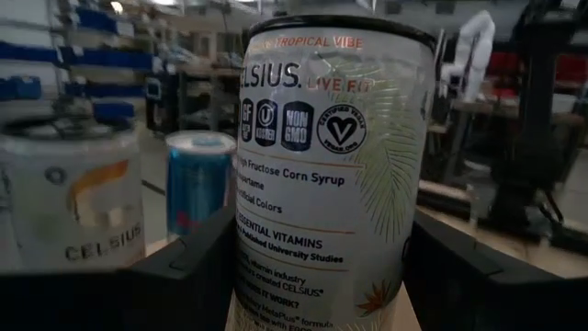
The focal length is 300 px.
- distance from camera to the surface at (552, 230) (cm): 52.2
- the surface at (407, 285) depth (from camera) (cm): 9.1
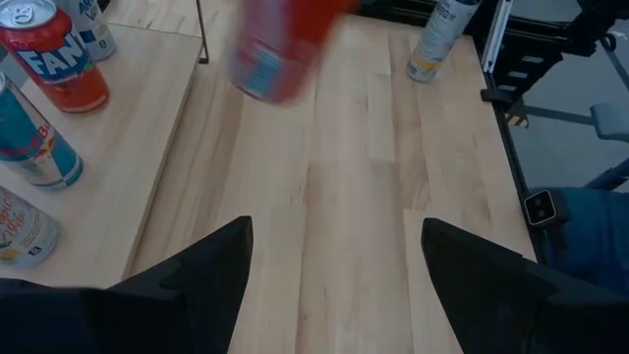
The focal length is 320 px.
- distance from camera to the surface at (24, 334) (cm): 3.6
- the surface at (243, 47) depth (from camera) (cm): 21.1
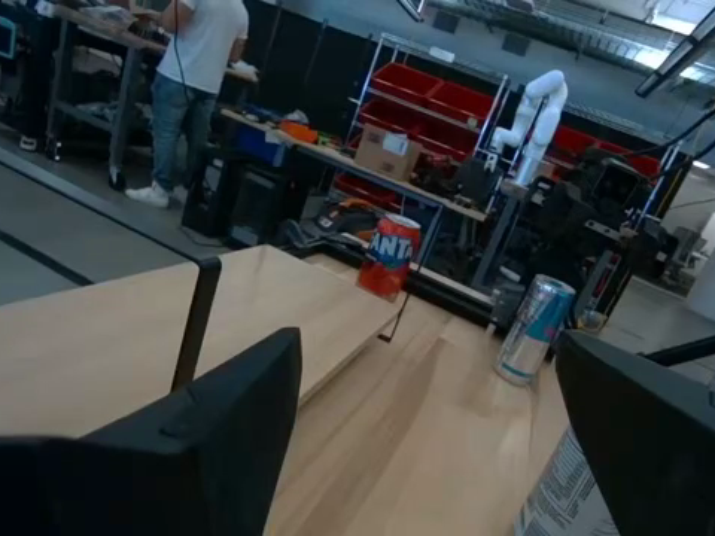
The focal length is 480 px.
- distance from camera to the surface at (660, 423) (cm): 7.0
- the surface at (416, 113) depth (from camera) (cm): 370.1
